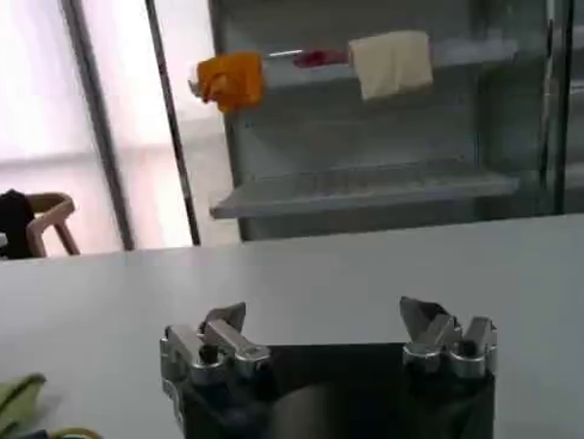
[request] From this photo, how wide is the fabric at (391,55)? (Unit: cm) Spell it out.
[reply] twenty centimetres
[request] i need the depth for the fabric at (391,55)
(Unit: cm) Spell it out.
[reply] one hundred four centimetres
